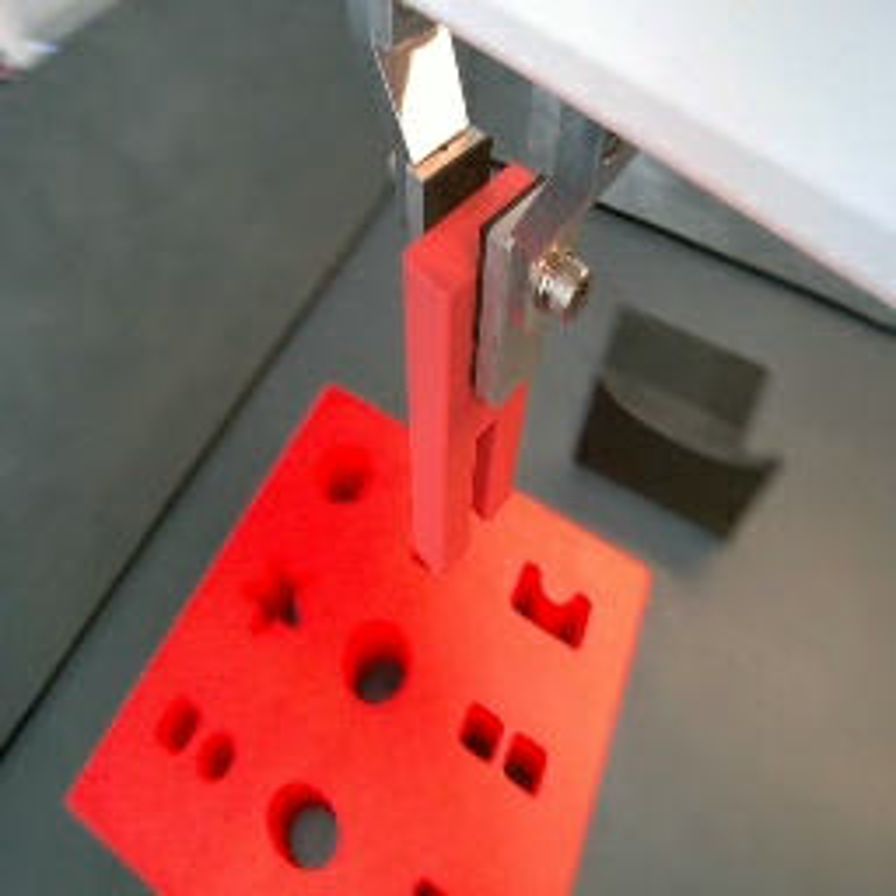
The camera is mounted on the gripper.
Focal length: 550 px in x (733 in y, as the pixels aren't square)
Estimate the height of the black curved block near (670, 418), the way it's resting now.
6.3 centimeters.

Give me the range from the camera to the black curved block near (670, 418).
42.9 centimeters.

